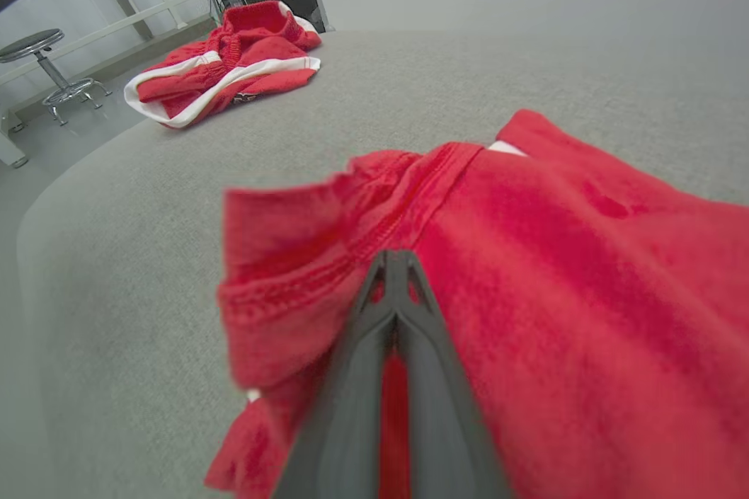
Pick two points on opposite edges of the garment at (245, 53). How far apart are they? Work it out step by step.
Real size: about 22.2 cm
Opposite edges: (125, 95), (314, 30)
Size in pixels = sqrt((314 - 125)^2 + (95 - 30)^2) = 200 px
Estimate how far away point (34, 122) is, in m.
2.18
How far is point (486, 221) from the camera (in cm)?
13.0
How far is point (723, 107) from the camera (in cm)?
18.3
